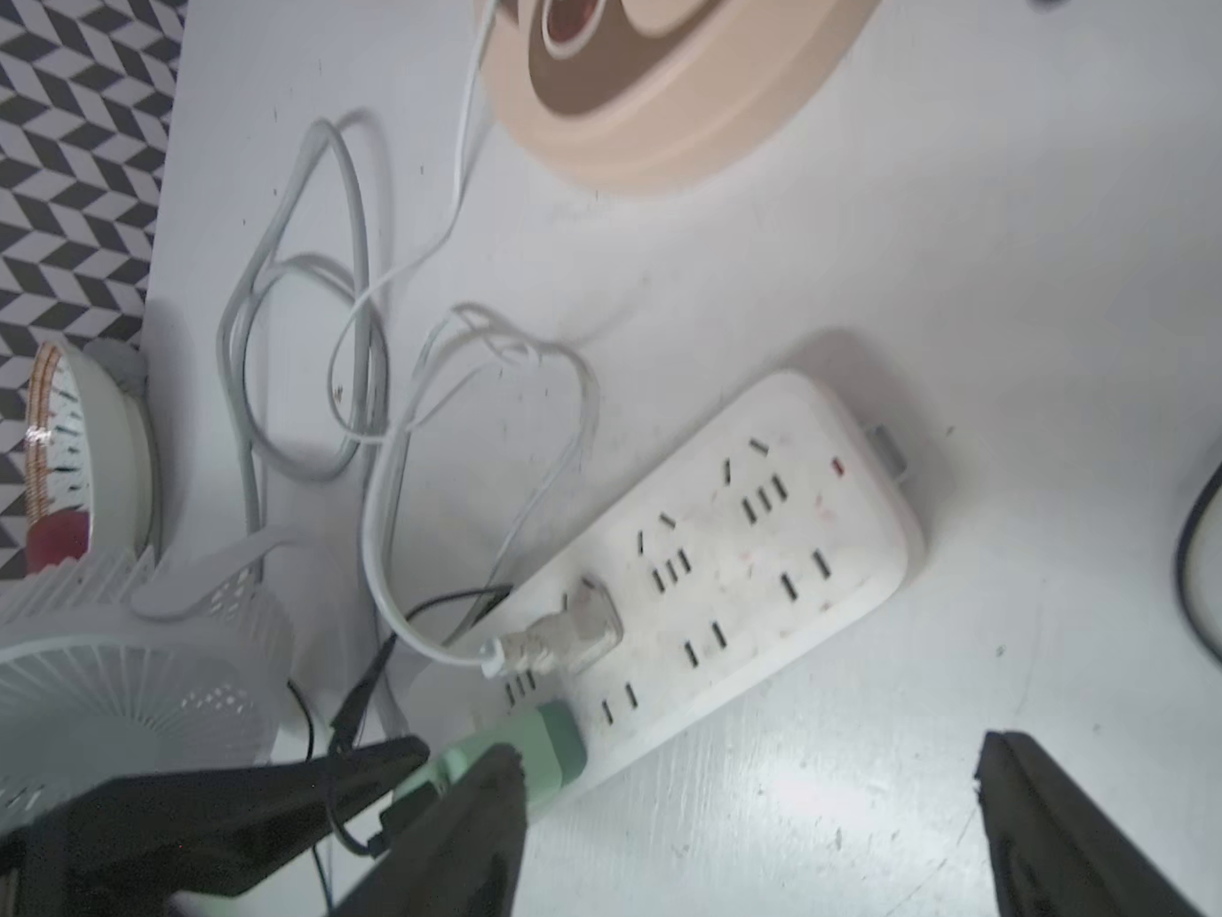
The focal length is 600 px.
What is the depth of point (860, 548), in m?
0.168
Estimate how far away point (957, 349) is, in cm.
18.3
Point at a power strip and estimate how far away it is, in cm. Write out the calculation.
Position in the image: (764, 538)
Endpoints: (592, 525), (738, 695)
Apparent size = √((738 - 592)² + (695 - 525)²) = 224 px
Real size ≈ 7.2 cm
Distance from the camera = focal length · real size / apparent size = 600 · 7.2 / 224 = 19.3 cm
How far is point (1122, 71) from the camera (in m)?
0.169
